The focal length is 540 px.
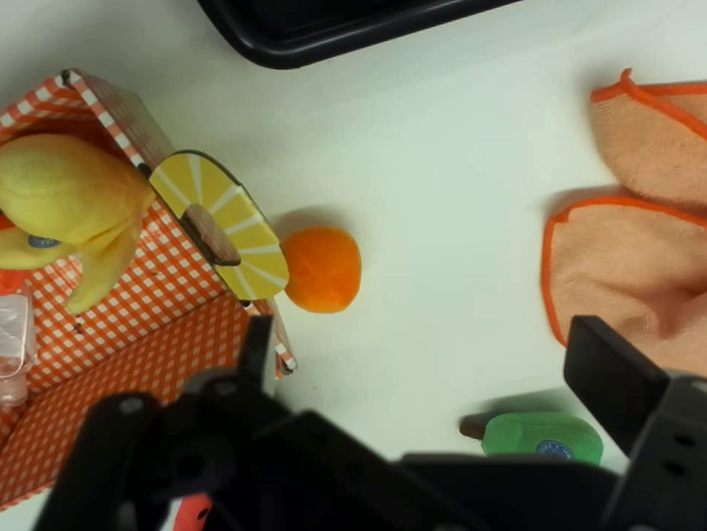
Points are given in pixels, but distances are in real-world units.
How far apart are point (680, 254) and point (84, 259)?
352 millimetres

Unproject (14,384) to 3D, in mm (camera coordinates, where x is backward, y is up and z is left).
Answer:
(-366, -85, 241)

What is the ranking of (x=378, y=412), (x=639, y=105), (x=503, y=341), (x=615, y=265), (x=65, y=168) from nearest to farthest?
(x=65, y=168) < (x=639, y=105) < (x=615, y=265) < (x=503, y=341) < (x=378, y=412)

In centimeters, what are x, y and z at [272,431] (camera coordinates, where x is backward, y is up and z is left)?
(-9.4, -2.9, 1.4)

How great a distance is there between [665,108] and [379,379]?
0.251 meters

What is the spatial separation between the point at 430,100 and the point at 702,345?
24.0 cm

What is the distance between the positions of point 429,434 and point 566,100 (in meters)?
0.267

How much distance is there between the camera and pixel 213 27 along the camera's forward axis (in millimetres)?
297

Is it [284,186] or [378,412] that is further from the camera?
[378,412]

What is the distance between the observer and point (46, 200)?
216 millimetres

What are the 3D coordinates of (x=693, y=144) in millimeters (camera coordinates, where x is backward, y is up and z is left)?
(-315, 67, -187)

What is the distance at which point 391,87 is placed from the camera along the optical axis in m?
0.316

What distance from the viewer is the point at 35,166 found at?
214 mm

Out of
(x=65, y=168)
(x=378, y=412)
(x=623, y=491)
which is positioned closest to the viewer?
(x=623, y=491)

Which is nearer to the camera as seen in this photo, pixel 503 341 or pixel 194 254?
pixel 194 254

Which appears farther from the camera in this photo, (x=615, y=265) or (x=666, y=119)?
(x=615, y=265)

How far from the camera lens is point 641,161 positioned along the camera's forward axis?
0.329 metres

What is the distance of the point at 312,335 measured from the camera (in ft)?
1.292

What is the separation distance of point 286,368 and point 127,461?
0.639 feet

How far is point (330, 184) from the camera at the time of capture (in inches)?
13.44

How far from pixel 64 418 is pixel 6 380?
0.052 m

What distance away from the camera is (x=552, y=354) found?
40.9 centimetres

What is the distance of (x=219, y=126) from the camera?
0.321 m
